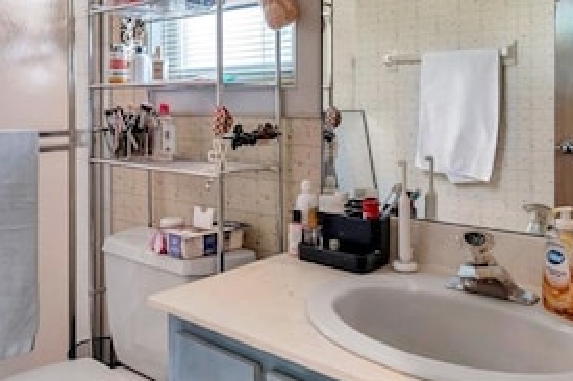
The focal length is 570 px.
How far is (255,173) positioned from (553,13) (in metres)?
0.88

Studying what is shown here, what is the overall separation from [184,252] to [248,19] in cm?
72

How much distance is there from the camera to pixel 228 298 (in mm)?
1206

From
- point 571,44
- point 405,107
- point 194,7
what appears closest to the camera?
point 571,44

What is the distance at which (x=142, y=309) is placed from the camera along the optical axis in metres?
1.67

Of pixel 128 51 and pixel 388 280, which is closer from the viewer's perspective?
pixel 388 280

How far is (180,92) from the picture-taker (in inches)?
73.5

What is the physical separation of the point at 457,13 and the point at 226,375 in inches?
36.4

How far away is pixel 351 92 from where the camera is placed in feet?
4.90

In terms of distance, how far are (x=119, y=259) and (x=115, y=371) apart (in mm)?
309

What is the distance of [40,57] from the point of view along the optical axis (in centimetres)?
184

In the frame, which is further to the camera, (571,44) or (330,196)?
(330,196)

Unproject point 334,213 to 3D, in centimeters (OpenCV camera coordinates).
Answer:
(11, 5, 144)

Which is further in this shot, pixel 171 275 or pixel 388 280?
pixel 171 275

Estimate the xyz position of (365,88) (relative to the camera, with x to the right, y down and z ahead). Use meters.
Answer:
(0.20, -0.27, 1.47)

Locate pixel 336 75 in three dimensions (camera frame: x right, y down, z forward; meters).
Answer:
(0.13, -0.31, 1.51)

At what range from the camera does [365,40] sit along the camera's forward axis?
145 centimetres

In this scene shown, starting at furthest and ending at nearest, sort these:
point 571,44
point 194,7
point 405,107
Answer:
point 194,7, point 405,107, point 571,44

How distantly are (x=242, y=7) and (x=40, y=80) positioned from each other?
2.50 feet

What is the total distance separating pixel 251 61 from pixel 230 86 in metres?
0.10

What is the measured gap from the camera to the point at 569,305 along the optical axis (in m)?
1.11

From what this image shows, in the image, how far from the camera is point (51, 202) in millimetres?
1945

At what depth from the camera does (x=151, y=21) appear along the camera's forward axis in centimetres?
192
